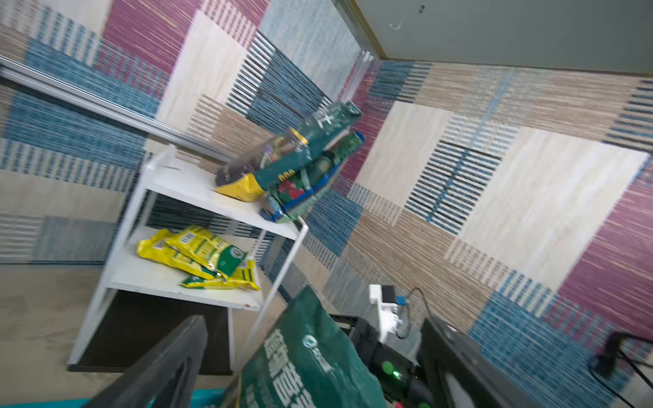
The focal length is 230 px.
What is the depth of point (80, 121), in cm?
49.6
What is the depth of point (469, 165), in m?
0.60
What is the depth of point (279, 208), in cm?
45.3
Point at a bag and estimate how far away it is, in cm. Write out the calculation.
Position in the image: (250, 174)
Endpoints: (221, 193), (360, 112)
Apparent size = √((360 - 221)² + (193 - 112)²) = 161 px
Physical size ≈ 30.4 cm
Distance from the camera = focal length × physical size / apparent size = 230 × 30.4 / 161 = 43.4 cm
